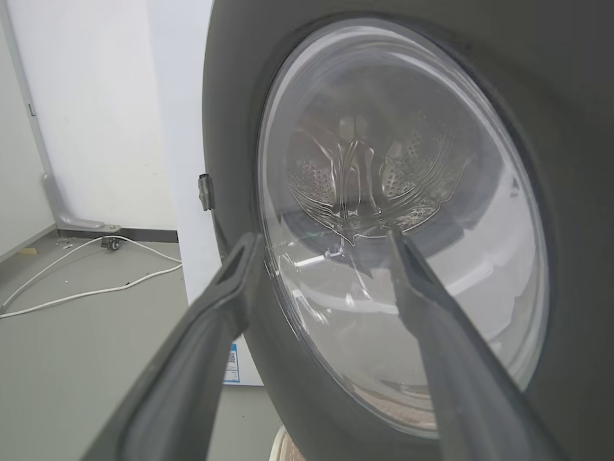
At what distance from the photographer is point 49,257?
1.100m

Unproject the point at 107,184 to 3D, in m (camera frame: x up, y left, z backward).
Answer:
(0.158, 0.677, -1.105)

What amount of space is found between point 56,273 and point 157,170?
44.2 cm

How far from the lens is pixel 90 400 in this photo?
65.2 cm

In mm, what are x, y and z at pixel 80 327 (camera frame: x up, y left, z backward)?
(-245, 573, -828)

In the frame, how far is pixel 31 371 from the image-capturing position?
0.709m

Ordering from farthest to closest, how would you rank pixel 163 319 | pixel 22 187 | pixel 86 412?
pixel 22 187, pixel 163 319, pixel 86 412

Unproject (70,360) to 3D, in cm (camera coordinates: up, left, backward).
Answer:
(-29.4, 53.3, -73.8)

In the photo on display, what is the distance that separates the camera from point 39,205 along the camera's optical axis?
1.076 meters

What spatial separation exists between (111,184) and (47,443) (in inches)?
30.77

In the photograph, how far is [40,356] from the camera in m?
0.741

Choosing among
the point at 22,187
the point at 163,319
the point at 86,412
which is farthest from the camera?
the point at 22,187

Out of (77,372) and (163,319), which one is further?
(163,319)

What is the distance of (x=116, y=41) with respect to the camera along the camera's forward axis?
2.899 ft

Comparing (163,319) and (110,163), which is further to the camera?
(110,163)

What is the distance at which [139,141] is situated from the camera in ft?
3.356

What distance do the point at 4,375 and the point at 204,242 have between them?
61.2cm

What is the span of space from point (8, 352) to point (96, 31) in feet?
2.795

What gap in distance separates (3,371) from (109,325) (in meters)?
0.216

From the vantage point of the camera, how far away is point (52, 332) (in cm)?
80.9

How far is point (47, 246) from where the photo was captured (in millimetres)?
1155

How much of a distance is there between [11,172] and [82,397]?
73.4 centimetres

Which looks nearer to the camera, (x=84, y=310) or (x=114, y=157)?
(x=84, y=310)
